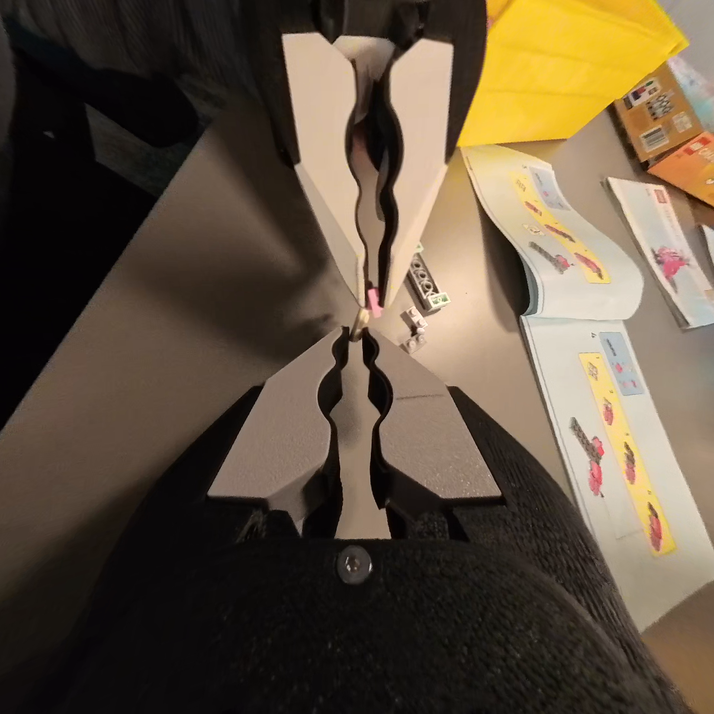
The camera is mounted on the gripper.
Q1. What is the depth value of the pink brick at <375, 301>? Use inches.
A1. 5.7 in

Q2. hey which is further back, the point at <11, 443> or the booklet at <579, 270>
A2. the booklet at <579, 270>

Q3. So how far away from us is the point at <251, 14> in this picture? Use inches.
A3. 4.1 in

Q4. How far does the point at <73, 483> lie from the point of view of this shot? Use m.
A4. 0.106 m

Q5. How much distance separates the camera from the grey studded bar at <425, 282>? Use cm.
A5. 19.5 cm

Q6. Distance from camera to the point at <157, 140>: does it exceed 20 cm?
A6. yep

